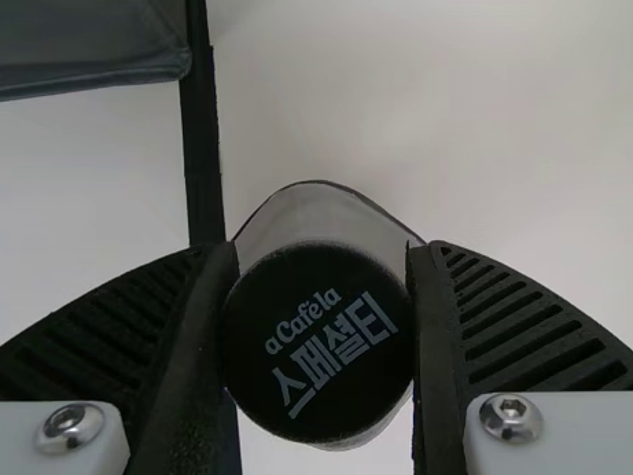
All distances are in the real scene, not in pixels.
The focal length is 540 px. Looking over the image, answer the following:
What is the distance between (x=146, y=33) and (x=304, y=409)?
0.710ft

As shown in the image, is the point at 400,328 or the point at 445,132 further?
the point at 445,132

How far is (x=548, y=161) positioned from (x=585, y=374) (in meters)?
0.24

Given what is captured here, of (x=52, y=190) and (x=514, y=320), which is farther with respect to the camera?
(x=52, y=190)

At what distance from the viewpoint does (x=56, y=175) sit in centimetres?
29.2

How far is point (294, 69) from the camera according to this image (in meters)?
0.29

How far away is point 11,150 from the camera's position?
0.967 feet

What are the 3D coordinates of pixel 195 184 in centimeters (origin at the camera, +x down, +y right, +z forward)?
(-2.8, -6.3, 28.9)

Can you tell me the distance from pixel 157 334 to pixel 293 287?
0.03 m

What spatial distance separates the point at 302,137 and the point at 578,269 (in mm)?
164

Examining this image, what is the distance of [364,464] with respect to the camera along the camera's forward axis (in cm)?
27.0

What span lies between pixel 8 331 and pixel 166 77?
0.499ft

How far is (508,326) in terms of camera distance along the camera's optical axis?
85 mm

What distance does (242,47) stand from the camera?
0.977 feet

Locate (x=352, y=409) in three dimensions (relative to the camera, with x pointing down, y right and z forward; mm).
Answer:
(32, 7, 101)

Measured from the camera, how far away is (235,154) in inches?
11.45

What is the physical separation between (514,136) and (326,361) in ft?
0.75

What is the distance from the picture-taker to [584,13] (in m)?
0.29

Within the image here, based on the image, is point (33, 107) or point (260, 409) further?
point (33, 107)

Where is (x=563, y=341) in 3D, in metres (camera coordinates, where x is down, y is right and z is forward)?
(0.016, 0.038, 0.080)

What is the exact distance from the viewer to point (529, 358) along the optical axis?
0.256 ft
